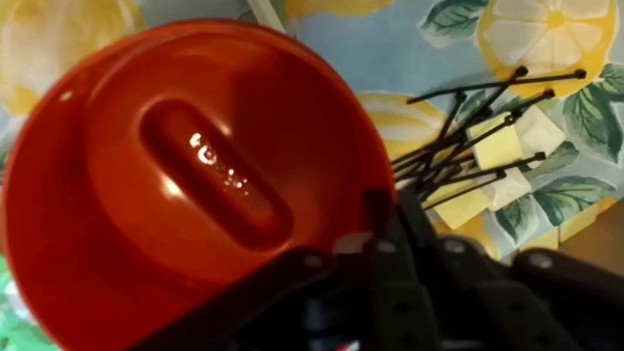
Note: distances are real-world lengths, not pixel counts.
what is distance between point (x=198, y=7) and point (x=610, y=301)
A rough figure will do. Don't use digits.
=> nineteen centimetres
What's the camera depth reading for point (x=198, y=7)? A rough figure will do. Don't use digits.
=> twenty-three centimetres
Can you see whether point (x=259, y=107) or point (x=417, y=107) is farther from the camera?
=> point (x=417, y=107)
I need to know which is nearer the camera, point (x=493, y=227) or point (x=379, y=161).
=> point (x=379, y=161)
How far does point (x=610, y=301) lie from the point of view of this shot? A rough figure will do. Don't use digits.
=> eleven centimetres
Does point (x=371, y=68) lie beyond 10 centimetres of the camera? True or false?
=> true
